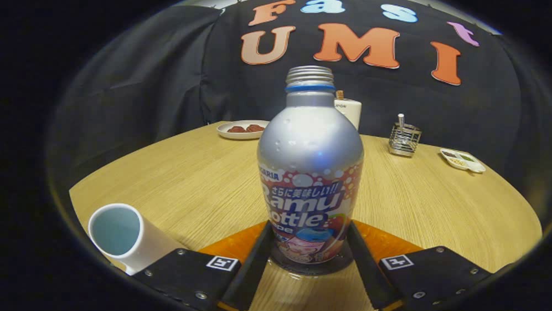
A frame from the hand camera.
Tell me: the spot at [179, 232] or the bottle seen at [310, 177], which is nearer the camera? That's the bottle seen at [310, 177].
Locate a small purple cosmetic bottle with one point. I can't spot any small purple cosmetic bottle.
